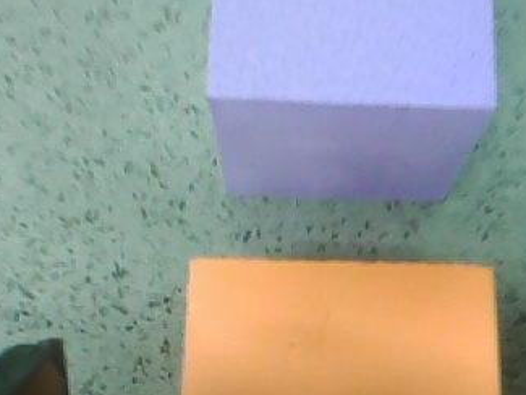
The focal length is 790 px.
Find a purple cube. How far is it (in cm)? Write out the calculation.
Position in the image: (353, 49)
Opposite edges: (213, 24), (493, 30)
Apparent size = √((493 - 213)² + (30 - 24)²) = 280 px
Real size ≈ 6.0 cm
Distance from the camera = focal length · real size / apparent size = 790 · 6.0 / 280 = 16.9 cm
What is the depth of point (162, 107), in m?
0.228
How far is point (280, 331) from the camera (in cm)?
15.1
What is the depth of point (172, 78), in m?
0.231
